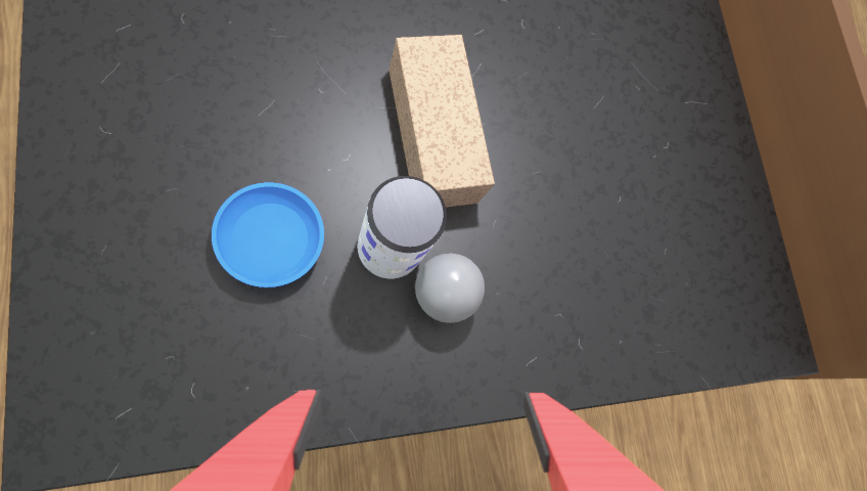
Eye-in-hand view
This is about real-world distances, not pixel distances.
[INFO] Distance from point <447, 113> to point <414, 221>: 151 mm
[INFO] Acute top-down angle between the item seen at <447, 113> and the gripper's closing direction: 78 deg
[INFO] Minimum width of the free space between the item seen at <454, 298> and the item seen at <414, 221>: 5 mm
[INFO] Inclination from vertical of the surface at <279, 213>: 90 deg
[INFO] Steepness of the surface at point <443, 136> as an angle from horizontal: 0 deg
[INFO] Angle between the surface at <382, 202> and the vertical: 90 deg
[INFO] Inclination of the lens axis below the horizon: 72 deg
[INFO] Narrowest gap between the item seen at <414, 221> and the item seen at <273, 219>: 33 mm
